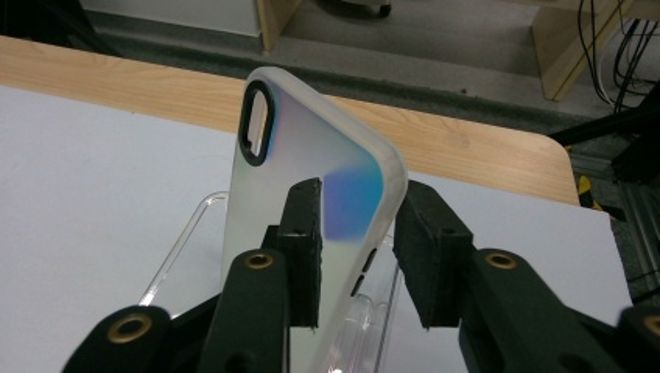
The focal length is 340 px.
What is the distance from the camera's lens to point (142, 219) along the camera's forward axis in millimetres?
240

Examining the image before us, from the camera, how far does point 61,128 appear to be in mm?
294

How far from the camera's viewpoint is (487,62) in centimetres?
142.7

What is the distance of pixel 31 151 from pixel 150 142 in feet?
0.311

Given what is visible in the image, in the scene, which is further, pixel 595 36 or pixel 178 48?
pixel 178 48

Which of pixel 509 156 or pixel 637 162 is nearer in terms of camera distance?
pixel 509 156

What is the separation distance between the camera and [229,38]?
144.1cm

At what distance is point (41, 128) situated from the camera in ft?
0.963

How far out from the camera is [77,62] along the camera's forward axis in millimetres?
384

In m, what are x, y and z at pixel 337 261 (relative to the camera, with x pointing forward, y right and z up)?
(0.101, 0.002, -0.023)

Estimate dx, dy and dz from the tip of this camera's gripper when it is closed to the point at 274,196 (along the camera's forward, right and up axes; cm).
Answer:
(3.5, -3.3, 0.2)

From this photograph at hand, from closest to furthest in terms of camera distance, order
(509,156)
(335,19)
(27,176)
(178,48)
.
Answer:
(27,176), (509,156), (178,48), (335,19)

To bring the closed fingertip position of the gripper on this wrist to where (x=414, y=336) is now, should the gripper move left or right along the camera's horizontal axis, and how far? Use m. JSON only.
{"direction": "right", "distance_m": 0.041}

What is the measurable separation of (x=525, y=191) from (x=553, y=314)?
26.9 centimetres

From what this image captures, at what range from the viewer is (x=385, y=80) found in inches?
53.06

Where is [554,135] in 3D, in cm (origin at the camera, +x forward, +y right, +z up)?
(104.8, 70.5, 15.6)

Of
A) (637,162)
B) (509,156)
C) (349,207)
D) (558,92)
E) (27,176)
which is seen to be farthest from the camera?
(558,92)

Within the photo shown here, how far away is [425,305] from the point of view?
0.079 m

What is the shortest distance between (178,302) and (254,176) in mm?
104

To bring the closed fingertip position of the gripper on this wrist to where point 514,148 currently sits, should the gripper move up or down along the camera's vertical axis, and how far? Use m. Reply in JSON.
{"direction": "up", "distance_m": 0.042}

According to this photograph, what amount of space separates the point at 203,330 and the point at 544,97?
5.096ft

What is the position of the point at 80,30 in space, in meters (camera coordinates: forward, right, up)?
(1.211, -0.899, 0.563)

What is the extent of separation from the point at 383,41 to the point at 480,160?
4.455 ft

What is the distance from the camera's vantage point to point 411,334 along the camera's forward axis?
0.197m

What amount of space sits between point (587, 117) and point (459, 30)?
676 millimetres

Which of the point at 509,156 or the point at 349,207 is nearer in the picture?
the point at 349,207

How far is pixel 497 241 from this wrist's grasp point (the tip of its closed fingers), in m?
0.166
